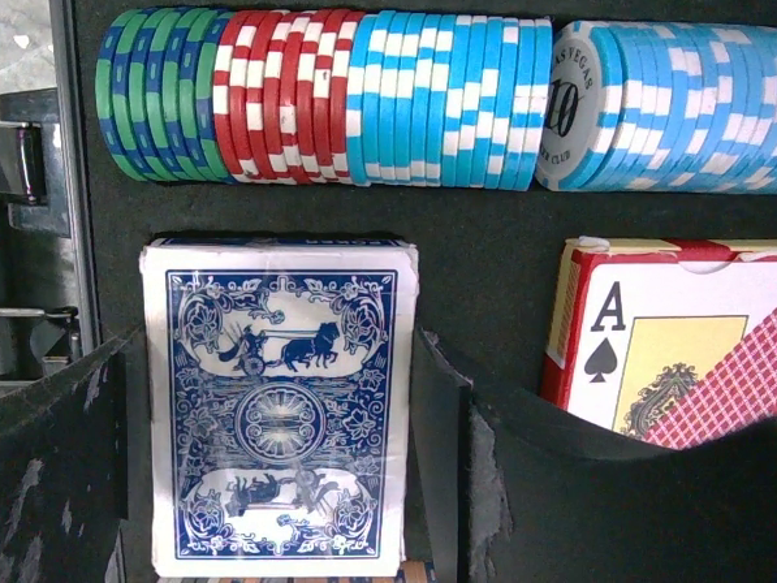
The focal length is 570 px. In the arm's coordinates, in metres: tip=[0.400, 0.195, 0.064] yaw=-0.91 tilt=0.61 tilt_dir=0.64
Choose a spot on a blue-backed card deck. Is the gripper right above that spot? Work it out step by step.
Blue-backed card deck: at (280, 315)
Spot straight below the gripper: (286, 338)
Offset right in the picture ~ -0.001 m
Offset up in the picture ~ 0.011 m
Picture right, in the arm's axes = (cos(yaw), sin(yaw)) = (cos(-0.91), sin(-0.91)) = (0.614, -0.790)
Picture up, in the arm's axes = (-sin(yaw), cos(yaw)) = (0.790, 0.614)
Move = offset right * picture right + offset up * picture up = -0.001 * (0.614, -0.790) + 0.011 * (0.790, 0.614) = (0.008, 0.008) m
Target = tip + move = (0.400, 0.195) + (0.008, 0.008) = (0.408, 0.203) m
Distance to move = sqrt(0.008**2 + 0.008**2) = 0.011 m
Lined up (within 0.02 m)? 0.011 < 0.02, so yes
